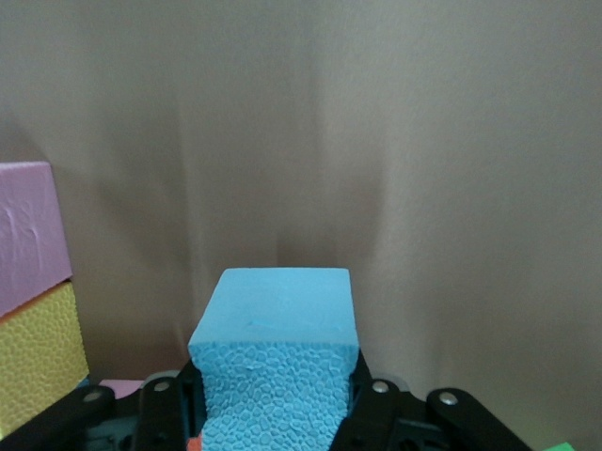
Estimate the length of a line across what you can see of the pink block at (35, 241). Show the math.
Physical size ≈ 6.7 cm
Edges: (35, 162), (35, 296)
Apparent size = 296 - 162 = 134 px
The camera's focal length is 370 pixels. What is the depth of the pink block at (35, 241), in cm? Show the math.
Distance = focal length · physical size / apparent size = 370 · 6.7 / 134 = 18.5 cm
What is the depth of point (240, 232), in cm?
19.1
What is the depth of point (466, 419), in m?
0.098
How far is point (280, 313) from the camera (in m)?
0.137
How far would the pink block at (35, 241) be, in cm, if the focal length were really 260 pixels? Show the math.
Distance = focal length · physical size / apparent size = 260 · 6.7 / 134 = 13.0 cm
